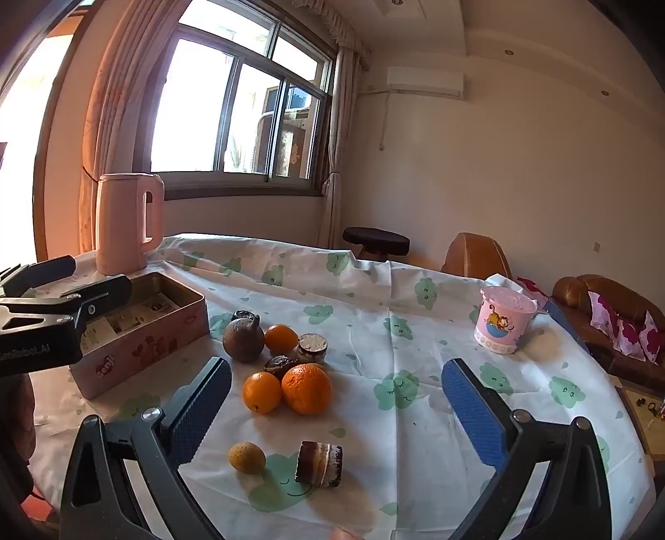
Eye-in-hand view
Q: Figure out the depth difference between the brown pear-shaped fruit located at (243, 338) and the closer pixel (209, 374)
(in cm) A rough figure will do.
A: ~16 cm
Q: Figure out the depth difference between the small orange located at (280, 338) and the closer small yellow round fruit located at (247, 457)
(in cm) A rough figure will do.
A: ~14 cm
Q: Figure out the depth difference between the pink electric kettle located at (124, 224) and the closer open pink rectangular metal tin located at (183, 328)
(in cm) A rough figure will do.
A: ~13 cm
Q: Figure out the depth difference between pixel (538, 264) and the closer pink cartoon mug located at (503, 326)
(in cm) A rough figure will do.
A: ~155 cm
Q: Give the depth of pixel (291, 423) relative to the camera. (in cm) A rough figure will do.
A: ~20 cm
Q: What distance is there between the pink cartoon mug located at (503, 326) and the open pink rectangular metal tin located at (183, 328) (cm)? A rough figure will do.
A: ~44 cm
